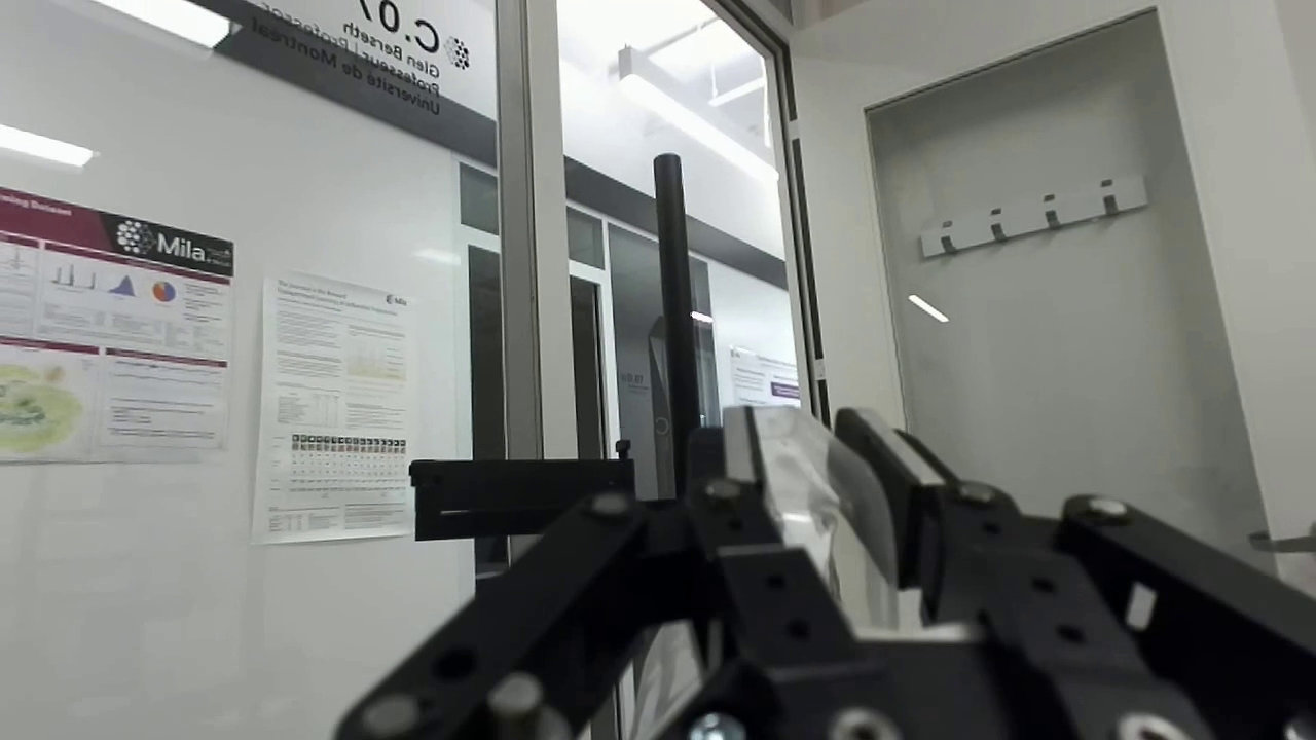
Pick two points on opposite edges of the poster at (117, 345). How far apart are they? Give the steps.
Physical span ≈ 65.7 cm
Edges: (117, 215), (117, 461)
Span in the image = 461 - 215 = 246 px
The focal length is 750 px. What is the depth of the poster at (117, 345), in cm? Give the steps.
Distance = focal length × physical span / span in the image = 750 × 65.7 / 246 = 200.3 cm
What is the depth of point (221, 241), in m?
2.24
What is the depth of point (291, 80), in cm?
250.0
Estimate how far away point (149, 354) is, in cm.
204.2
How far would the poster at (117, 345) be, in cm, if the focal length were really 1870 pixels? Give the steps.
Distance = focal length × physical span / span in the image = 1870 × 65.7 / 246 = 499.4 cm
